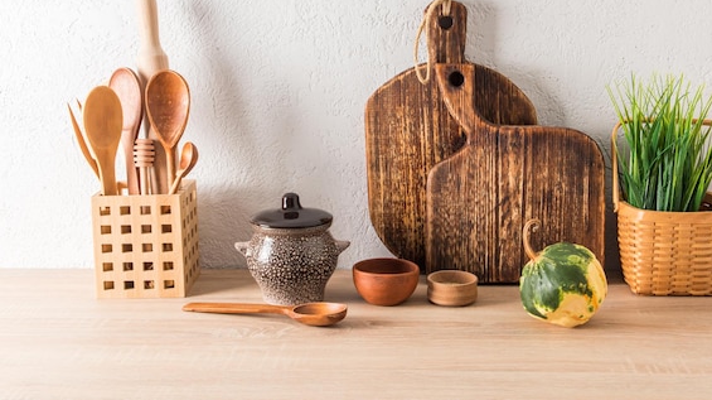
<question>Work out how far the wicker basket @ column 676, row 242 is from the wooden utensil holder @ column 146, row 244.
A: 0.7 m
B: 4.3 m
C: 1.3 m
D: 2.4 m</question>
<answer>A</answer>
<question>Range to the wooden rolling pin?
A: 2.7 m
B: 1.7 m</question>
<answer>B</answer>
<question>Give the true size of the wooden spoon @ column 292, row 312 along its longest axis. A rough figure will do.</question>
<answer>0.2 m</answer>
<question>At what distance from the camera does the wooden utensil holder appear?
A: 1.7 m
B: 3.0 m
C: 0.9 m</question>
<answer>A</answer>
